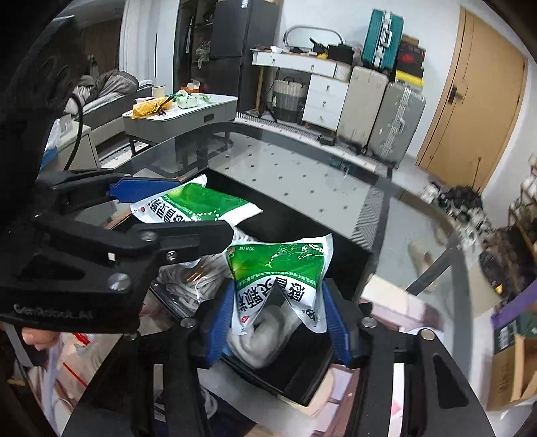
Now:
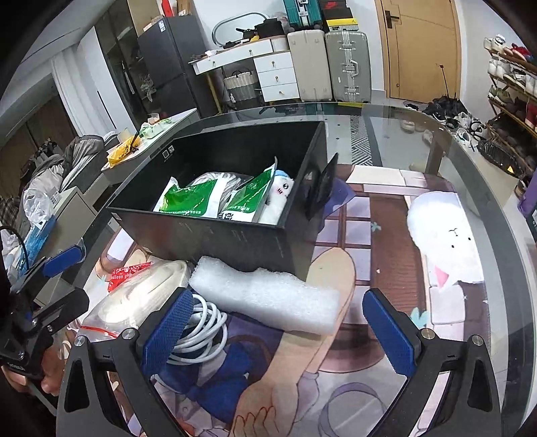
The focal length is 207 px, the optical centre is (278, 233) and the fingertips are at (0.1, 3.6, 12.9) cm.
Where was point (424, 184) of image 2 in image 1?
[422, 317]
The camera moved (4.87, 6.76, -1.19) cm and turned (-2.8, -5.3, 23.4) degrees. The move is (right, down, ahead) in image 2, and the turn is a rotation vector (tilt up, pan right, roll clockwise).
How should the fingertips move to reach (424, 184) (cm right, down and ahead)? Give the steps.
In image 1: (422, 317)
Lens distortion: too large to triangulate
Estimated depth ~ 18.8 cm
Right of the camera ~ 16.6 cm
Down from the camera ~ -5.6 cm
Offset = (right, down, depth) - fingertips = (16.6, -5.6, 18.8) - (0.1, 3.6, 12.9) = (16.5, -9.2, 5.9) cm
Would closing now pinch that exact spot? no
